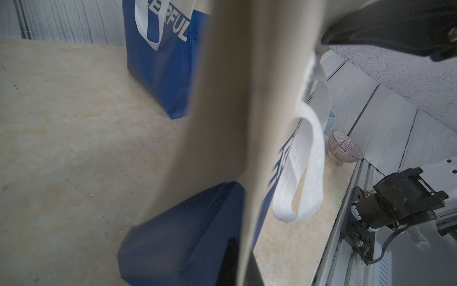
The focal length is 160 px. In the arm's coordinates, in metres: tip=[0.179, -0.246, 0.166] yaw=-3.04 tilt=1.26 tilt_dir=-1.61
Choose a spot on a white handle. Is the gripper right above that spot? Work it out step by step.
White handle: pixel (141, 20)
Where the gripper would land: (187, 280)
Gap right in the picture ≈ -0.166 m
Gap up in the picture ≈ 0.315 m
Picture right, in the arm's axes = (cos(yaw), sin(yaw)) = (cos(-3.04), sin(-3.04)) = (-0.995, -0.101)
Picture up, in the arm's axes = (-sin(yaw), cos(yaw)) = (0.101, -0.995)
Move = gap right × picture right + gap up × picture up = -0.166 × (-0.995, -0.101) + 0.315 × (0.101, -0.995) = (0.197, -0.297) m
Goal = tip + move = (0.179, -0.246) + (0.197, -0.297) = (0.376, -0.543) m
Length of the move = √(0.197² + (-0.297)²) = 0.356 m
Lined up (within 0.02 m)? 0.356 ≥ 0.02, so no
